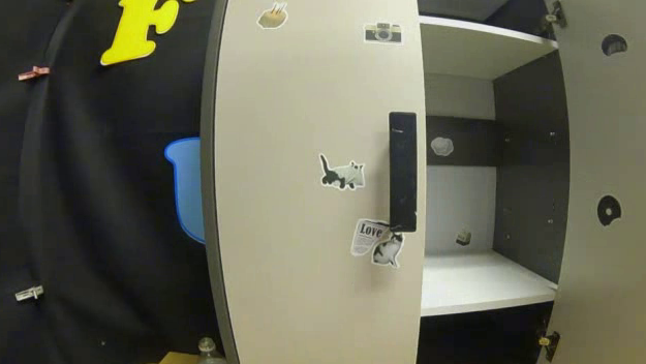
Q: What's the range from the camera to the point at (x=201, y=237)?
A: 85.6 centimetres.
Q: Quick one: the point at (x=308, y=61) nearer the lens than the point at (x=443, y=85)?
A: Yep.
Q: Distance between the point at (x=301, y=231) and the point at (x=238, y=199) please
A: 9.1 centimetres.
